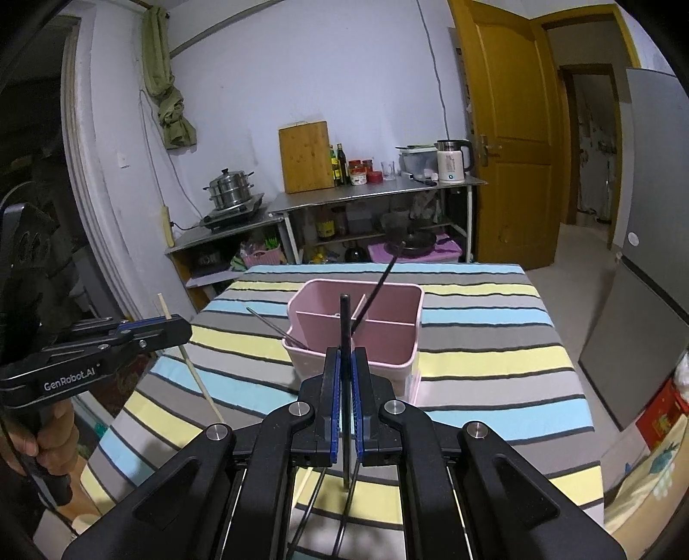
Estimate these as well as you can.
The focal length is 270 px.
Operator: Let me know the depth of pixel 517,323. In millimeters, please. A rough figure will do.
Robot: 368 millimeters
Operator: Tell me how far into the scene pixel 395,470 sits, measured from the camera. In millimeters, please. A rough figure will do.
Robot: 236 millimeters
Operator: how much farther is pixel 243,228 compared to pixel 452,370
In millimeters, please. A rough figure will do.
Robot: 913 millimeters
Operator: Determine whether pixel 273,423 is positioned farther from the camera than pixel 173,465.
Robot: yep
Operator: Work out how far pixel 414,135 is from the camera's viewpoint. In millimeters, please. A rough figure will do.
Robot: 1471 millimeters
